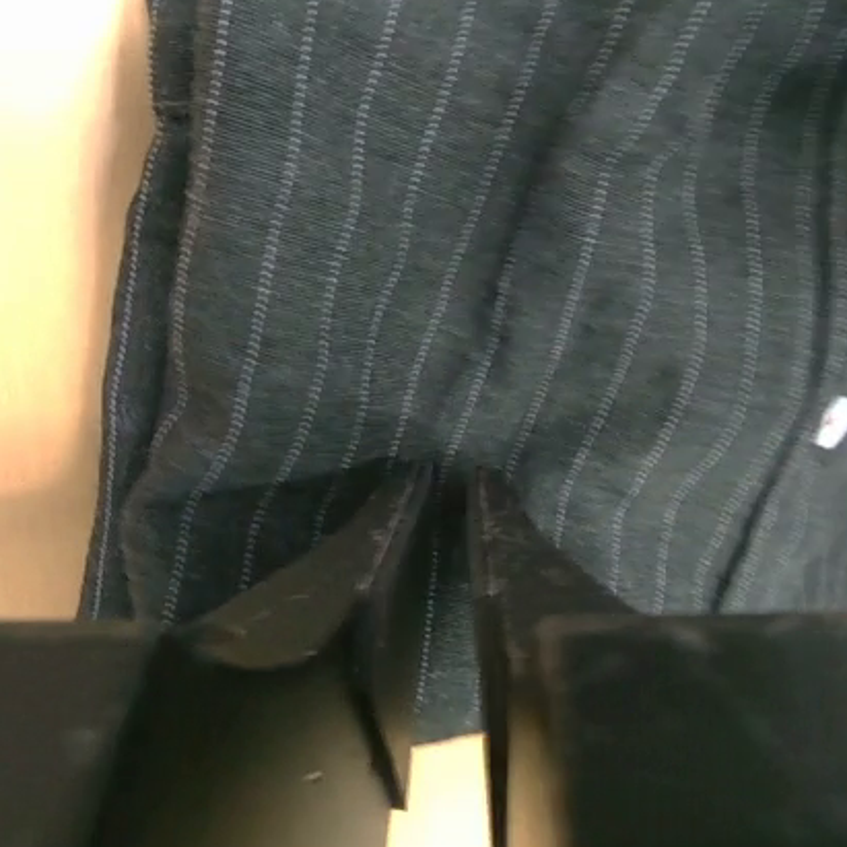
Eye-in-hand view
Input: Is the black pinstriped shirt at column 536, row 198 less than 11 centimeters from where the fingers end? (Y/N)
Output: Y.
